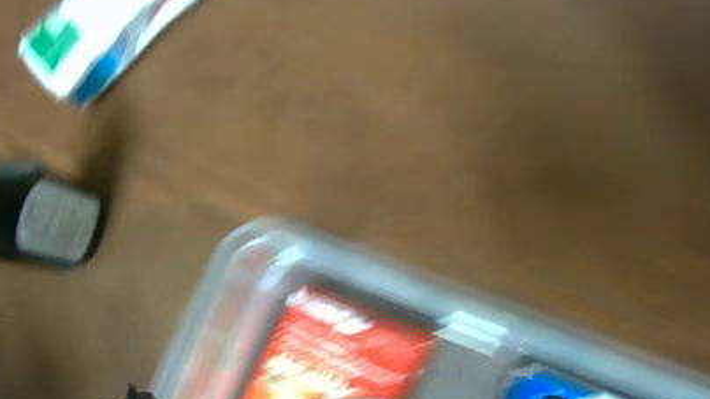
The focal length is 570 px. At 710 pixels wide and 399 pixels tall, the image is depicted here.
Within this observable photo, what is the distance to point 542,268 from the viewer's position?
0.291m

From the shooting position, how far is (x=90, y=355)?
318 mm

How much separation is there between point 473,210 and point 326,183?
0.271 feet

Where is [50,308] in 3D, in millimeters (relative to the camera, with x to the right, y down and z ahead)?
(-180, 65, 330)

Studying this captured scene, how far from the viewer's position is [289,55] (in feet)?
1.143

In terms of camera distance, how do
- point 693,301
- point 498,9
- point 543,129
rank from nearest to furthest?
point 693,301, point 543,129, point 498,9

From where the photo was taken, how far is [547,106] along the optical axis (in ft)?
1.028

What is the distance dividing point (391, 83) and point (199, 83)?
0.118 m

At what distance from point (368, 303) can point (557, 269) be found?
0.323ft

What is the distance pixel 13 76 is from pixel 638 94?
0.387 m

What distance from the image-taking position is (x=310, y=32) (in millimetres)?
350

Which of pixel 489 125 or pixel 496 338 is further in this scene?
pixel 489 125

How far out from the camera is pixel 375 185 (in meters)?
0.317

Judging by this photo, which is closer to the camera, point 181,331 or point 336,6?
point 181,331

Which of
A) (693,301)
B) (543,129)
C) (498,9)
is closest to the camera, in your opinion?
(693,301)

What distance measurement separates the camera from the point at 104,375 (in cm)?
31.3

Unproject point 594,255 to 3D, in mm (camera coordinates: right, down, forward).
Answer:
(121, 29, 288)

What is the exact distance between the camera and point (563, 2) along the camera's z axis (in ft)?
1.074

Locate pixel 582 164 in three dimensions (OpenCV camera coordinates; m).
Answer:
(0.119, -0.018, 0.301)

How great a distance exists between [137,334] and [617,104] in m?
0.292

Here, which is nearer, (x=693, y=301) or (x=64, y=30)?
(x=693, y=301)

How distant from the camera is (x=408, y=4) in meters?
0.343

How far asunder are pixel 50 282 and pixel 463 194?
247 millimetres
